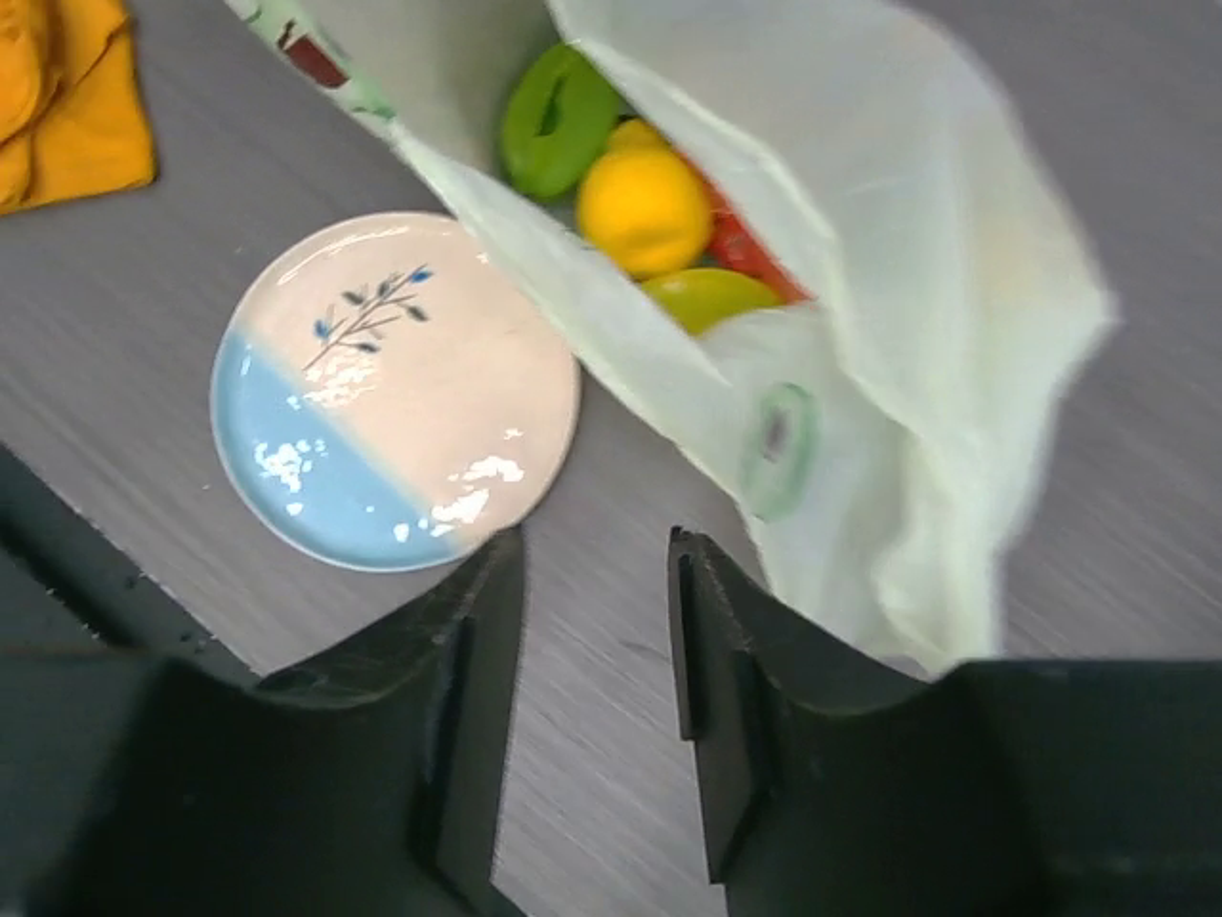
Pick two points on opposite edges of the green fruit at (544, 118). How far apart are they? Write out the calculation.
Physical span ~ 5.7 cm
Endpoints: (510, 93), (595, 157)
Span in pixels = sqrt((595 - 510)**2 + (157 - 93)**2) = 106 px
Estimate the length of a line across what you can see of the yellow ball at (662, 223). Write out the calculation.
Physical span ~ 7.6 cm
Endpoints: (592, 165), (701, 255)
Span in pixels = sqrt((701 - 592)**2 + (255 - 165)**2) = 141 px
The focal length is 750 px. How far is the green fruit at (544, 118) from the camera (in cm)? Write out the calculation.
Depth = focal length * physical span / span in pixels = 750 * 5.7 / 106 = 40.3 cm
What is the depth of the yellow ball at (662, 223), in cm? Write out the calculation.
Depth = focal length * physical span / span in pixels = 750 * 7.6 / 141 = 40.4 cm
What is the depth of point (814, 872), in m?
0.061
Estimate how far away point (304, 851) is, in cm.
5.1
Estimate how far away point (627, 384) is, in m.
0.279
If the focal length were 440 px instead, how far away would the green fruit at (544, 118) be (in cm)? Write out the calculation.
Depth = focal length * physical span / span in pixels = 440 * 5.7 / 106 = 23.7 cm
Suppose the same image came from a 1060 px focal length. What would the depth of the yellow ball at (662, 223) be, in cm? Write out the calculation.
Depth = focal length * physical span / span in pixels = 1060 * 7.6 / 141 = 57.1 cm
